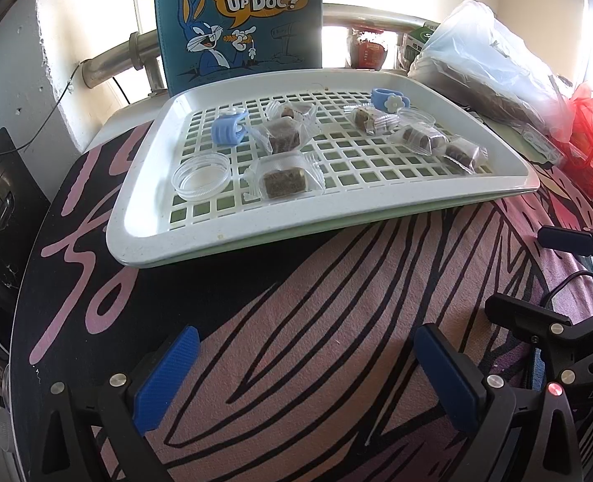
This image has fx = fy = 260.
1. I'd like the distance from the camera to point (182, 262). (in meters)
approx. 0.137 m
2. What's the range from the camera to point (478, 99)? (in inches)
approx. 11.1 in
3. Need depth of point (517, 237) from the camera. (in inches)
approx. 5.6 in
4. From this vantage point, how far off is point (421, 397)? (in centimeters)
approx. 8.8 cm
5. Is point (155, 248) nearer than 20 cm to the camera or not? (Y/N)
Y
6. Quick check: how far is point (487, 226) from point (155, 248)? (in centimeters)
approx. 20.7 cm
